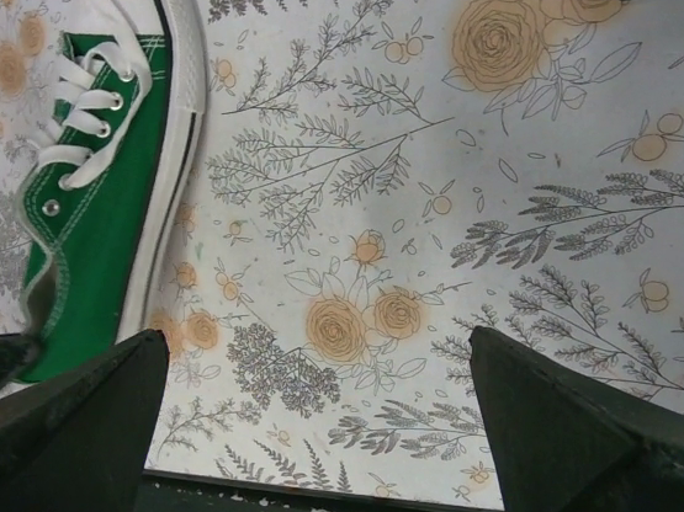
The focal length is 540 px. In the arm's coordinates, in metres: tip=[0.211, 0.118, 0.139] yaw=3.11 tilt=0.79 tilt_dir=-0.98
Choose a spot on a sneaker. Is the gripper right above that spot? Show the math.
Sneaker: at (102, 186)
Going straight down, the gripper lands at: (462, 247)
Gap right in the image ≈ -0.186 m
Gap up in the image ≈ 0.028 m
Image right, in the arm's axes = (cos(yaw), sin(yaw)) = (cos(3.11), sin(3.11)) = (-1.000, 0.032)
Image up, in the arm's axes = (-sin(yaw), cos(yaw)) = (-0.032, -1.000)
Move = gap right × image right + gap up × image up = -0.186 × (-1.000, 0.032) + 0.028 × (-0.032, -1.000) = (0.185, -0.034) m
Target = tip + move = (0.211, 0.118) + (0.185, -0.034) = (0.396, 0.084) m
Distance to move = √(0.185² + (-0.034)²) = 0.188 m
Lined up (within 0.02 m)? 0.188 ≥ 0.02, so no
